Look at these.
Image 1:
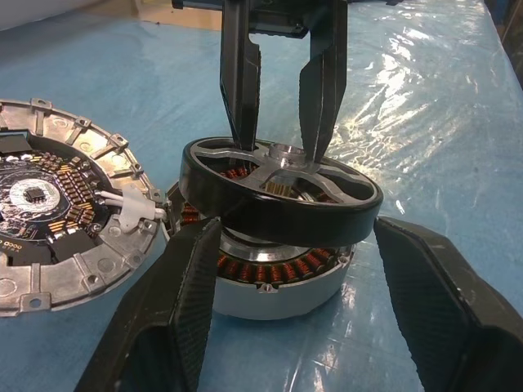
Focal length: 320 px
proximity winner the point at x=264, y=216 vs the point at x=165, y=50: point at x=264, y=216
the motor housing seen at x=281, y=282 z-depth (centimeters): 12.6
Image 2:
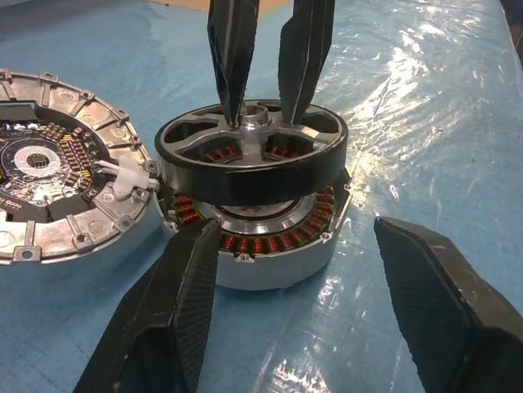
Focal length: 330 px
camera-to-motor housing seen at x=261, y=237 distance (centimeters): 13.6
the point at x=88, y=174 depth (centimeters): 13.9
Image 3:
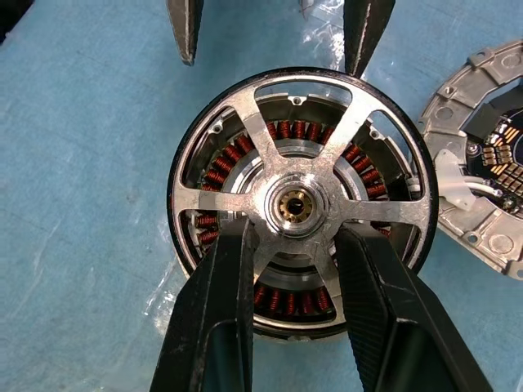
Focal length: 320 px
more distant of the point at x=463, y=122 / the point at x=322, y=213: point at x=463, y=122
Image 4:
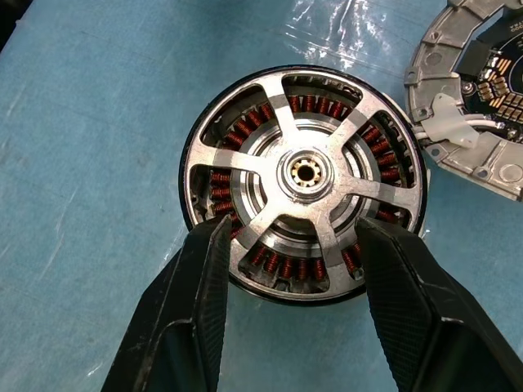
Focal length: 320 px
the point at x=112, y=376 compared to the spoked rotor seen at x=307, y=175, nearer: point at x=112, y=376
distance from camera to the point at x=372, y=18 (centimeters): 18.4
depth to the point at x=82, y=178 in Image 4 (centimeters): 16.2
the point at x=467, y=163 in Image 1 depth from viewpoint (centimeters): 23.5
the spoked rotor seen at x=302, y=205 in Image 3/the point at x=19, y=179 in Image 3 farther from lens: point at x=19, y=179 in Image 3
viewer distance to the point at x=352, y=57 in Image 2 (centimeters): 37.3
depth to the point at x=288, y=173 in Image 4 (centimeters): 11.9
